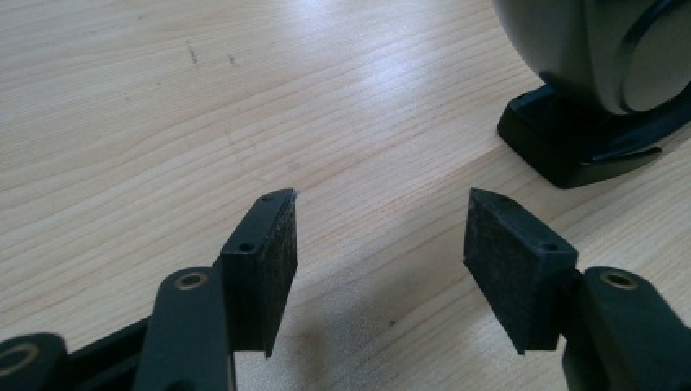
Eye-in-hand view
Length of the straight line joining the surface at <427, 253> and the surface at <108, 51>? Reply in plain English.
As the crow flies, the surface at <427, 253> to the surface at <108, 51> is 24.2 centimetres.
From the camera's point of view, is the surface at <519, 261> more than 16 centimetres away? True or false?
false
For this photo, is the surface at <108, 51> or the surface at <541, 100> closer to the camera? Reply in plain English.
For the surface at <108, 51> versus the surface at <541, 100>, closer to the camera is the surface at <541, 100>.
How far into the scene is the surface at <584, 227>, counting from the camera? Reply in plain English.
In camera coordinates, the surface at <584, 227> has a depth of 13.6 centimetres.
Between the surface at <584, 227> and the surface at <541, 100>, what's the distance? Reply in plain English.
In the real scene, the surface at <584, 227> and the surface at <541, 100> are separated by 5.9 centimetres, point to point.
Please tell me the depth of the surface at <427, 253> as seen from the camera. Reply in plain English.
The surface at <427, 253> lies at roughly 13.3 centimetres from the camera.
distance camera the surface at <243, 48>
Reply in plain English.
From the look of it, the surface at <243, 48> is 22.6 centimetres from the camera.
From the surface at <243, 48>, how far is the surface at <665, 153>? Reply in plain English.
Taking depth into account, the surface at <243, 48> and the surface at <665, 153> are 23.1 centimetres apart.
